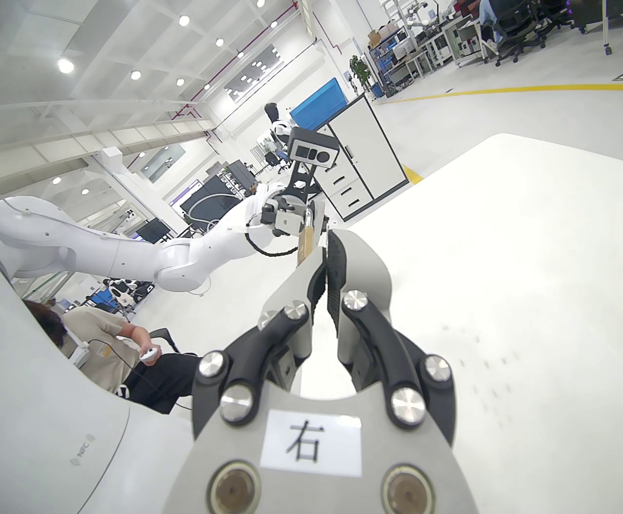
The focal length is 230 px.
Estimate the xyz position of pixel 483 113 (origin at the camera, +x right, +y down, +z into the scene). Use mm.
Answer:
(1705, -1339, 2303)

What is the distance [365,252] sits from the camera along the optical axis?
97 millimetres

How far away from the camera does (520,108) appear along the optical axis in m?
1.914

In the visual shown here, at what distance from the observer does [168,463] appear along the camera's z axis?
322mm

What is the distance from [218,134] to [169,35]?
8.288ft

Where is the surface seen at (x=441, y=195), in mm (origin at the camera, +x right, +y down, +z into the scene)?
(280, -108, 522)

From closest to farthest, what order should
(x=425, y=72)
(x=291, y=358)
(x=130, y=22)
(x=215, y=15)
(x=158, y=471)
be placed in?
(x=291, y=358) < (x=158, y=471) < (x=130, y=22) < (x=215, y=15) < (x=425, y=72)

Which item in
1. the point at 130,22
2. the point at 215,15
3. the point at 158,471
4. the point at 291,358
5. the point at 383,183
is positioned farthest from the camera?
the point at 215,15

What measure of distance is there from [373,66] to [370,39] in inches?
21.68

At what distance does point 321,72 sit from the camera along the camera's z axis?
5881mm

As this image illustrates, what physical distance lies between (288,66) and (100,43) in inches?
162.82

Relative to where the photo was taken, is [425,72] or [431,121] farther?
[425,72]

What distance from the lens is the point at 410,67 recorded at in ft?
17.087

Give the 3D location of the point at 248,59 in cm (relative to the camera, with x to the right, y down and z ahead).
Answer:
(-177.8, -478.5, 577.6)

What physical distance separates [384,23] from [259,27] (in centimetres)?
307.2

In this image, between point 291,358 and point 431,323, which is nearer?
point 291,358

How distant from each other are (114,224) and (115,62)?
3.703 metres

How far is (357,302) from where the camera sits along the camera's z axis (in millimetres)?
83

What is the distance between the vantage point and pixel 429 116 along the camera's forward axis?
328.7cm

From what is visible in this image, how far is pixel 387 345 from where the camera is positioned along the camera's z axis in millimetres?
71

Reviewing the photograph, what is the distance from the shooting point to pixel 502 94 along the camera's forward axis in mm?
2313

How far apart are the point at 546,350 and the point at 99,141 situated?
635.2 centimetres
